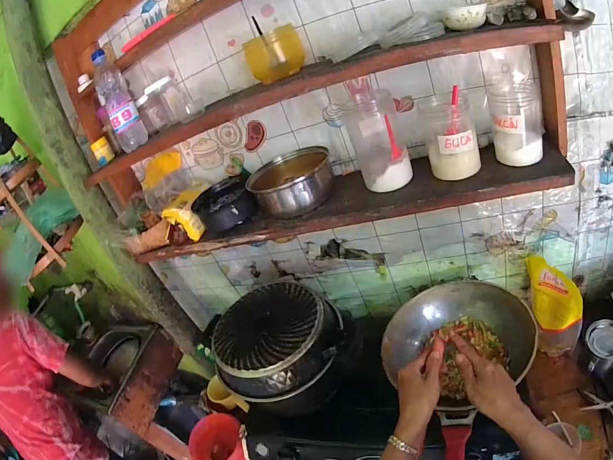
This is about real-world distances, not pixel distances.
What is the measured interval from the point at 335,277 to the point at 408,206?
42.3cm

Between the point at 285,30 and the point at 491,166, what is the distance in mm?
431

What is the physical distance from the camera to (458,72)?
0.532 metres

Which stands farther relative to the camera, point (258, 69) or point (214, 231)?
point (214, 231)

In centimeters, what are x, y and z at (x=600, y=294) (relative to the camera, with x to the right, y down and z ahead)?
(84.1, 19.9, 71.0)

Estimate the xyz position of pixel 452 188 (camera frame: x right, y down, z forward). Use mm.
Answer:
(239, -69, 525)

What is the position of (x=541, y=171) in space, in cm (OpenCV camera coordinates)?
(37.8, -9.6, 45.4)

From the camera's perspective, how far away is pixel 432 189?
1.800 ft

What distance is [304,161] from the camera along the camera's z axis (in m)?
0.692

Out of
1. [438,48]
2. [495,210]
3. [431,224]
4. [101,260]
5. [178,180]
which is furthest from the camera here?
[101,260]

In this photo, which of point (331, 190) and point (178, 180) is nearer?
point (331, 190)

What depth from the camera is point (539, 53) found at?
0.437m

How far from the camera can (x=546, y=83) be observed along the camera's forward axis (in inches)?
17.61

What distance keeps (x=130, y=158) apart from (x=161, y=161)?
7.8 cm

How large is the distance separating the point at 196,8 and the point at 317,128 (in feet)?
1.129

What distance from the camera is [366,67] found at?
1.417ft

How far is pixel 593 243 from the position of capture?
642 millimetres

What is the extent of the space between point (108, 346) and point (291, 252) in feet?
3.547

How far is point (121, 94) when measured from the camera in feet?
1.998

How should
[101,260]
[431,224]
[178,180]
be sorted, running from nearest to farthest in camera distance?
1. [431,224]
2. [178,180]
3. [101,260]

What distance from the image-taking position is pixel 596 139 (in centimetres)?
50.0

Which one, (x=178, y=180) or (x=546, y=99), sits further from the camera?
(x=178, y=180)

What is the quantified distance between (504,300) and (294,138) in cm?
57.0
